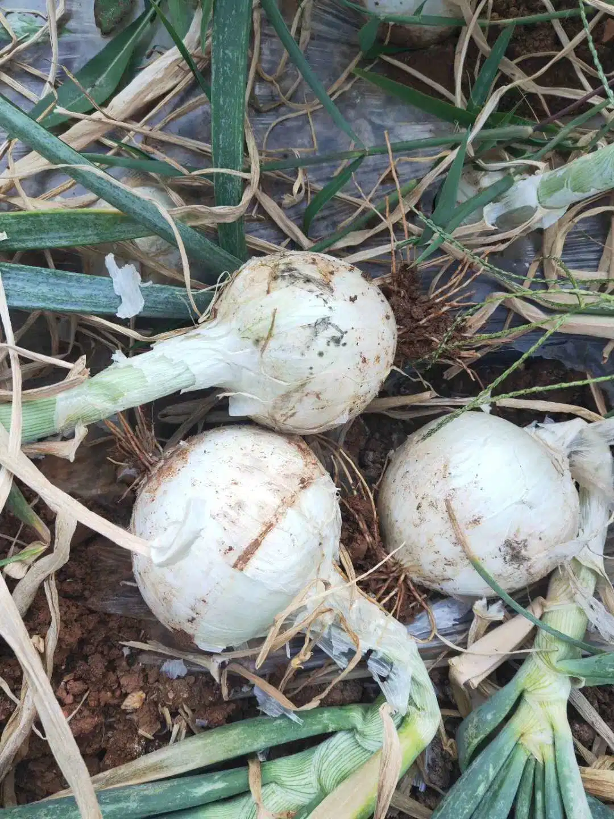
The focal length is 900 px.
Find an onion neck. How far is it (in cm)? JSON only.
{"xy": [383, 648], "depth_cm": 39.9}
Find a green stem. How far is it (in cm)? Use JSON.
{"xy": [234, 744], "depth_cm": 39.4}
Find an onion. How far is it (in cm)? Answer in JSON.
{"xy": [256, 352], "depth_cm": 37.8}
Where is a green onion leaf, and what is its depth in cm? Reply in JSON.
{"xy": [94, 76], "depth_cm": 42.6}
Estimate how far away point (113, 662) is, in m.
0.427
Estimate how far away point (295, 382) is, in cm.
37.7
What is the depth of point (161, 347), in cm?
38.2
